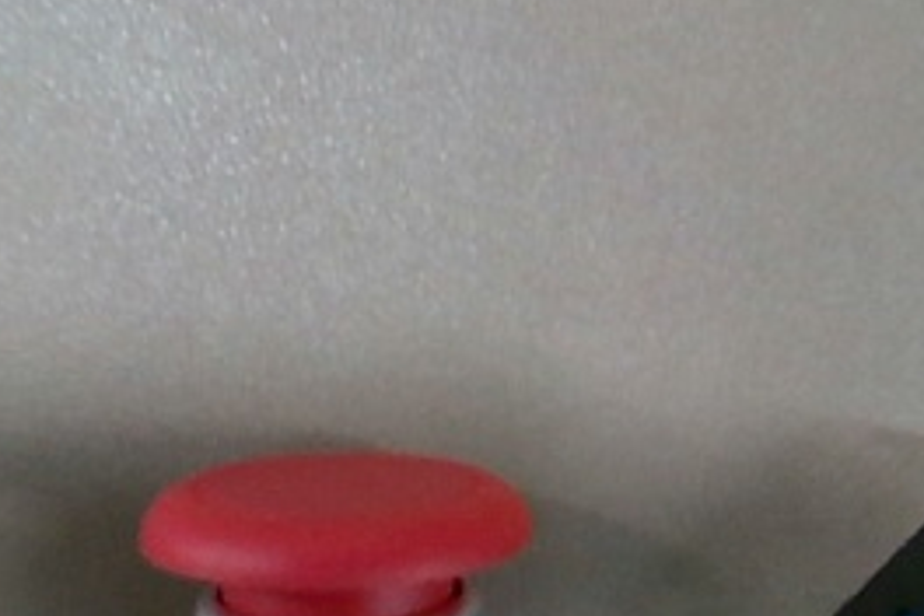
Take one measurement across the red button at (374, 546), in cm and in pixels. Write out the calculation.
True span ≈ 3.6 cm
Opposite edges: (141, 546), (519, 546)
Apparent span = 519 - 141 = 378 px
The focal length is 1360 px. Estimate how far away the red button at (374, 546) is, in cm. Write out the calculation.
Depth = focal length · true span / apparent span = 1360 · 3.6 / 378 = 13.0 cm
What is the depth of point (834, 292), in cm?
15.9
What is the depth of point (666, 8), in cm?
15.5
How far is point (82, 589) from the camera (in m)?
0.151
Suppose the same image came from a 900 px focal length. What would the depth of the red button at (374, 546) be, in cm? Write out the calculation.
Depth = focal length · true span / apparent span = 900 · 3.6 / 378 = 8.6 cm
